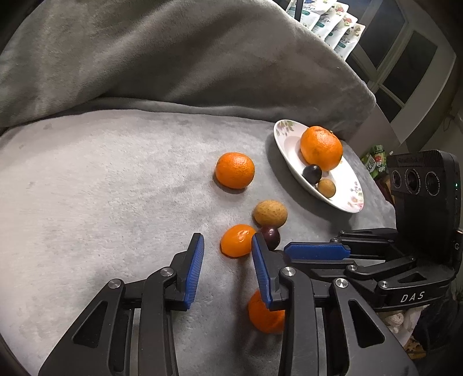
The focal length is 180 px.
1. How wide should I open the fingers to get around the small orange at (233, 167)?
~36mm
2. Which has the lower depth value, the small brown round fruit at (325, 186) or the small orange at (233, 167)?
The small orange
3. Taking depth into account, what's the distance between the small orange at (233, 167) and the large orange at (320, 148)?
~148mm
